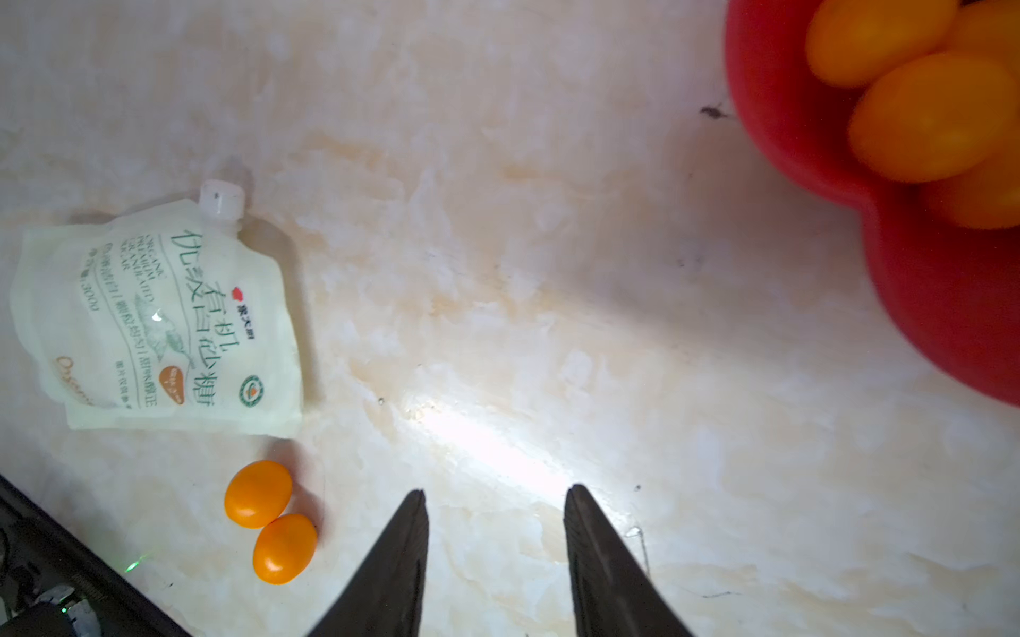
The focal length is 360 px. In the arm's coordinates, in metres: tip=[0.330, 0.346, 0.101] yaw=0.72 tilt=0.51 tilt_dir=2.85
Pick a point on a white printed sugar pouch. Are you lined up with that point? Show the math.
White printed sugar pouch: at (154, 326)
Where the gripper would land: (543, 404)
Error right in the picture ≈ -0.254 m
Error up in the picture ≈ 0.031 m
Picture right, in the arm's axes = (cos(yaw), sin(yaw)) = (cos(0.72), sin(0.72)) = (0.752, 0.659)
Picture up, in the arm's axes = (-sin(yaw), cos(yaw)) = (-0.659, 0.752)
Move = error right × picture right + error up × picture up = -0.254 × (0.752, 0.659) + 0.031 × (-0.659, 0.752) = (-0.211, -0.144) m
New position = tip + move = (0.330, 0.346) + (-0.211, -0.144) = (0.119, 0.202) m
Distance to move = √((-0.211)² + (-0.144)²) = 0.255 m
Lined up (within 0.02 m)? 0.255 ≥ 0.02, so no
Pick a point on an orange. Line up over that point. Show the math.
Orange: at (260, 487)
Where the gripper would land: (543, 404)
Error right in the picture ≈ -0.156 m
Error up in the picture ≈ -0.051 m
Picture right, in the arm's axes = (cos(yaw), sin(yaw)) = (cos(0.72), sin(0.72)) = (0.752, 0.659)
Picture up, in the arm's axes = (-sin(yaw), cos(yaw)) = (-0.659, 0.752)
Move = error right × picture right + error up × picture up = -0.156 × (0.752, 0.659) + (-0.051) × (-0.659, 0.752) = (-0.084, -0.141) m
New position = tip + move = (0.330, 0.346) + (-0.084, -0.141) = (0.246, 0.205) m
Distance to move = √((-0.084)² + (-0.141)²) = 0.164 m
Lined up to begin with (within 0.02 m)? 0.164 ≥ 0.02, so no
